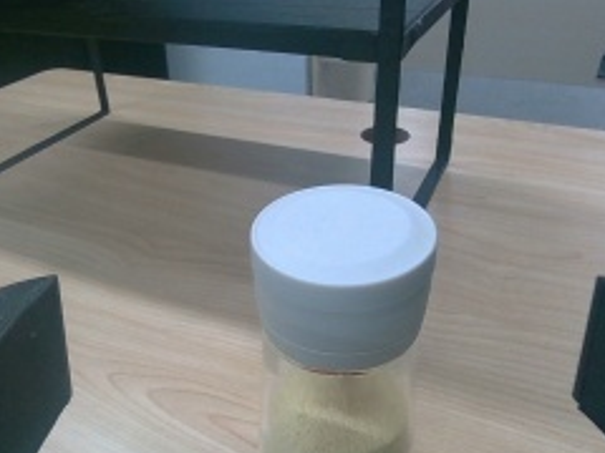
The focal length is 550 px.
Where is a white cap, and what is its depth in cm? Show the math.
Pixel: (341, 237)
Endpoints: (255, 278), (429, 278)
Apparent size = 429 - 255 = 174 px
True size ≈ 7.0 cm
Distance = focal length * true size / apparent size = 550 * 7.0 / 174 = 22.1 cm
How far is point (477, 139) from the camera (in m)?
0.703
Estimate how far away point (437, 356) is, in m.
0.381
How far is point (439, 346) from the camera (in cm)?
38.9
